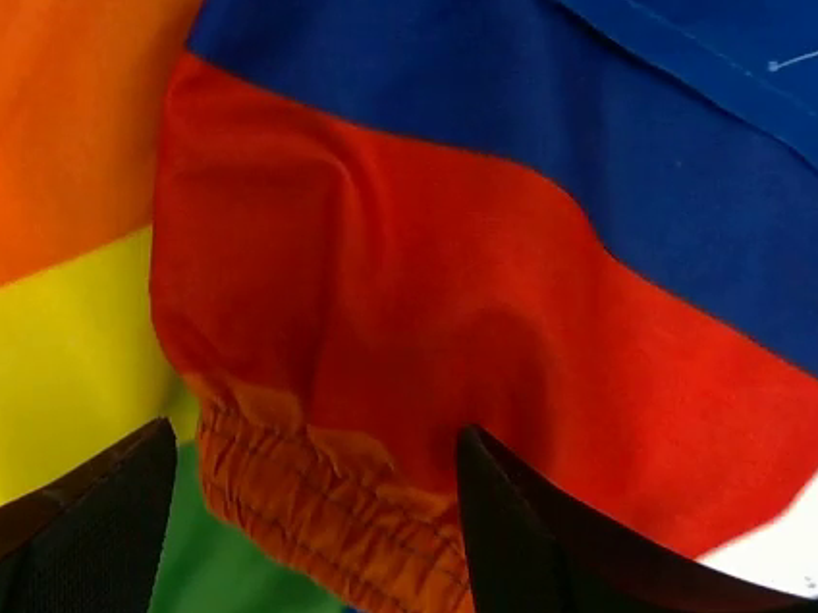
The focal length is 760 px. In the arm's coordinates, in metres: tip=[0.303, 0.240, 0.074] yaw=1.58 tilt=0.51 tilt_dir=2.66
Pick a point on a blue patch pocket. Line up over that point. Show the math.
Blue patch pocket: at (791, 0)
Spot straight below the gripper: (298, 402)
Error right in the picture ≈ 0.125 m
Error up in the picture ≈ 0.079 m
Picture right, in the arm's axes = (cos(yaw), sin(yaw)) = (cos(1.58), sin(1.58)) = (-0.009, 1.000)
Picture up, in the arm's axes = (-sin(yaw), cos(yaw)) = (-1.000, -0.009)
Move = error right × picture right + error up × picture up = 0.125 × (-0.009, 1.000) + 0.079 × (-1.000, -0.009) = (-0.080, 0.124) m
Goal = tip + move = (0.303, 0.240) + (-0.080, 0.124) = (0.223, 0.364) m
Distance to move = √((-0.080)² + 0.124²) = 0.148 m
Lined up to begin with (within 0.02 m)? 0.148 ≥ 0.02, so no
